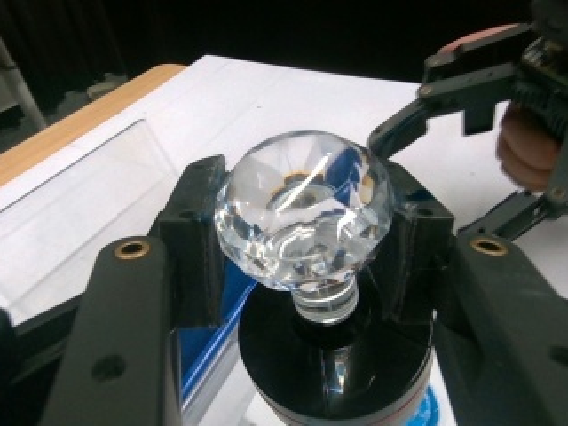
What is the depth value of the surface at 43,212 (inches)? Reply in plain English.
The distance between the lens and the surface at 43,212 is 9.0 inches.
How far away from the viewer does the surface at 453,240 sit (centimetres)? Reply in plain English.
The surface at 453,240 sits 7.7 centimetres from the camera.
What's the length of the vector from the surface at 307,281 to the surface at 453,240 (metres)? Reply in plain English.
The distance from the surface at 307,281 to the surface at 453,240 is 0.030 metres.
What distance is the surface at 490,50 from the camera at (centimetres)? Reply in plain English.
The surface at 490,50 has a depth from the camera of 21.5 centimetres.
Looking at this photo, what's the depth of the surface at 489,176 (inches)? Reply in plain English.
The surface at 489,176 lies at roughly 14.0 inches from the camera.
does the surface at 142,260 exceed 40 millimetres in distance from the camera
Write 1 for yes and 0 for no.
1
